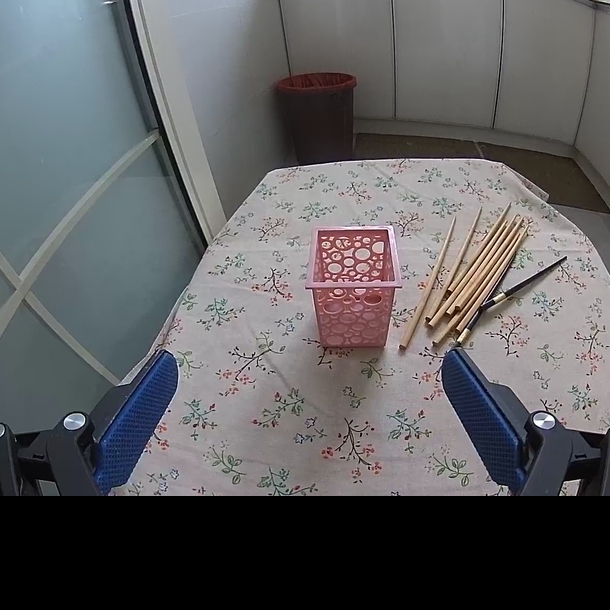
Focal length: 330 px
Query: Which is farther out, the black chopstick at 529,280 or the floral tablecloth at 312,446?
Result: the black chopstick
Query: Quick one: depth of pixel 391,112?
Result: 116.3 cm
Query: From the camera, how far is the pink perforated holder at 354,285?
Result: 25.8 cm
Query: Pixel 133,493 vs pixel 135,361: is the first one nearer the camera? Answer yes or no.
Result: yes
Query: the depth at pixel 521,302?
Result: 32.9 cm
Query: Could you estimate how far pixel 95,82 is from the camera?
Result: 26.0 cm
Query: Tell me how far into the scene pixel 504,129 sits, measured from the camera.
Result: 106.8 cm
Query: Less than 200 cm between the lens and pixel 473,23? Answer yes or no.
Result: yes
